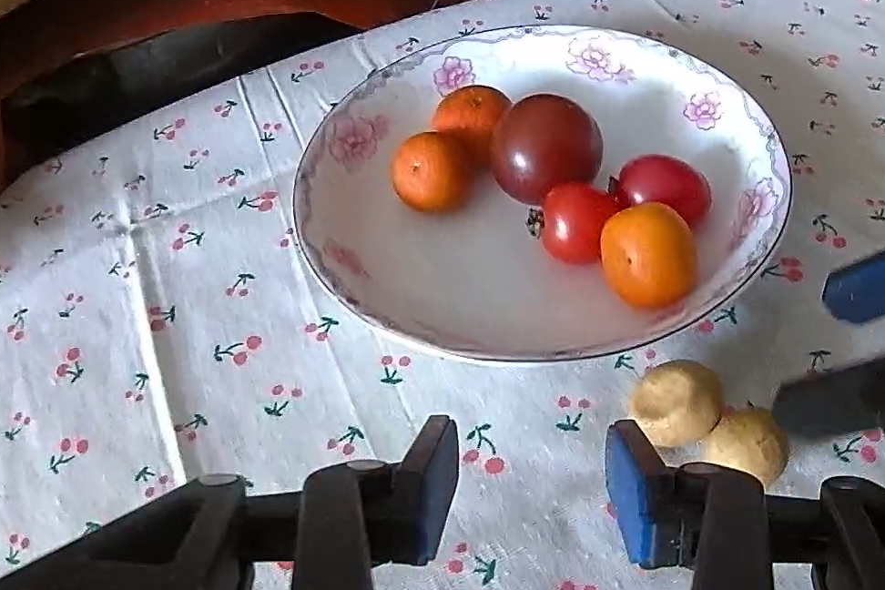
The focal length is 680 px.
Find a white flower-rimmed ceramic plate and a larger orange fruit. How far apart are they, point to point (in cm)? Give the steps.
White flower-rimmed ceramic plate: at (344, 228), depth ~ 24.3 cm
Larger orange fruit: at (649, 255), depth ~ 20.8 cm
Difference in the image plane ~ 10.6 cm
Depth difference = 24.3 - 20.8 = 3.5 cm
Straight-line distance = sqrt(difference in the image plane**2 + depth difference**2) = sqrt(10.6**2 + 3.5**2) = 11.2 cm
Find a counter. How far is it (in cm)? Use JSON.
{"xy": [98, 337], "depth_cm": 23.6}
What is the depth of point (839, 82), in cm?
31.6
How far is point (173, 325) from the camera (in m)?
0.24
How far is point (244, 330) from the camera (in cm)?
23.8
